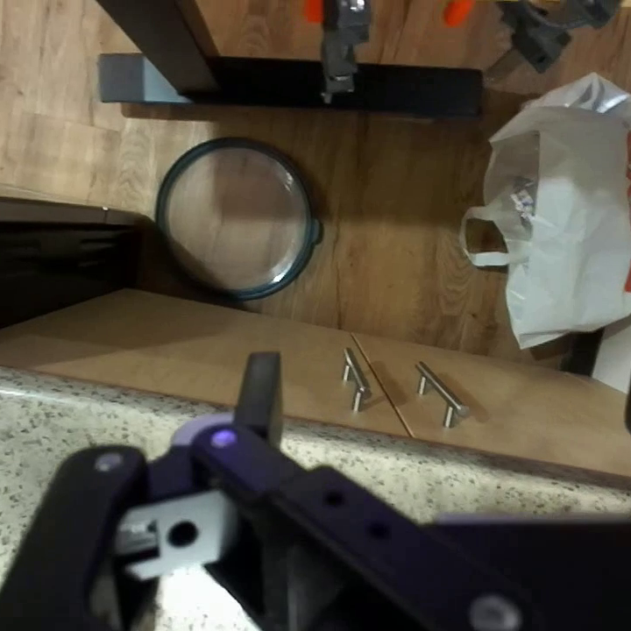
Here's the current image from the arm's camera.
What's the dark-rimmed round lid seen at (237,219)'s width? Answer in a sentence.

Measured across, the dark-rimmed round lid seen at (237,219) comes to 29.6cm.

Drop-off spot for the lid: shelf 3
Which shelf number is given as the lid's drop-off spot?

Shelf 3

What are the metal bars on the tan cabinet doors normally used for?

They are handles for pulling the doors open.

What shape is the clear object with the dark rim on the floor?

Round

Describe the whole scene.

The camera looks down past a black gripper and a speckled countertop to a wood-look floor. On the floor are a clear lid with a dark rim and a white plastic bag. Below the counter are tan cabinet doors with metal handles.

